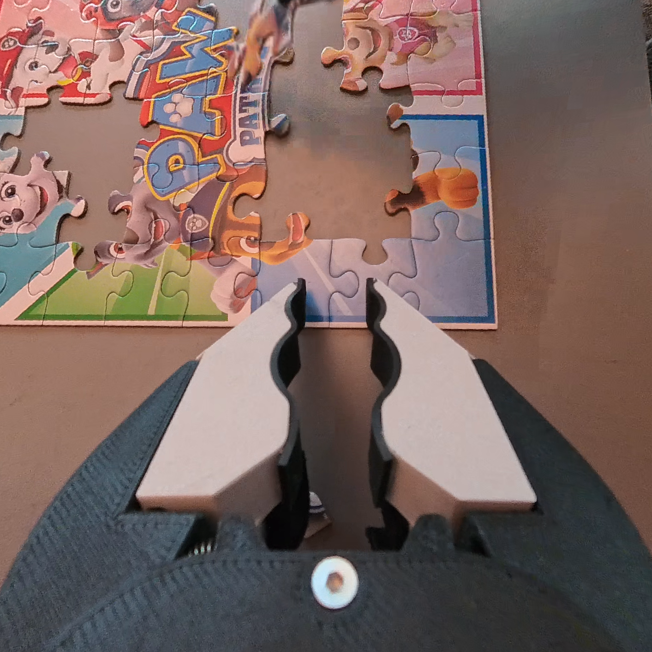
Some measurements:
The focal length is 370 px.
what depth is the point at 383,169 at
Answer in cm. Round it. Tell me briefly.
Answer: The point at 383,169 is at a depth of 17 cm.
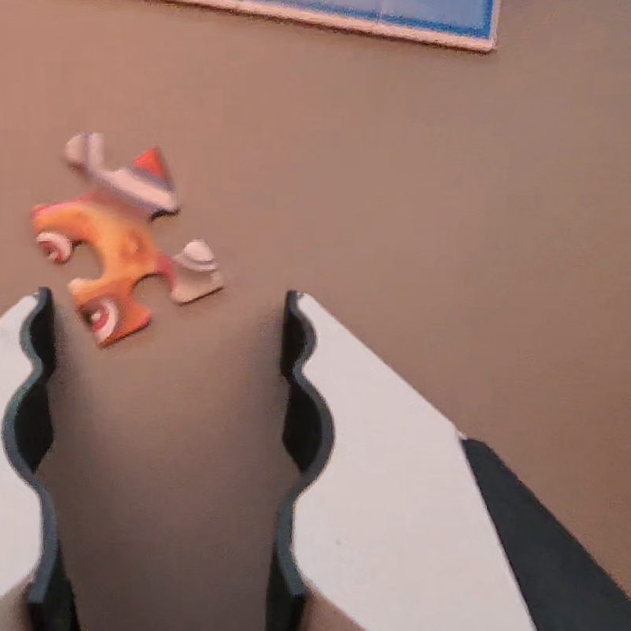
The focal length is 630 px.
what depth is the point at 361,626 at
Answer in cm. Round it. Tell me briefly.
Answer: The point at 361,626 is at a depth of 7 cm.
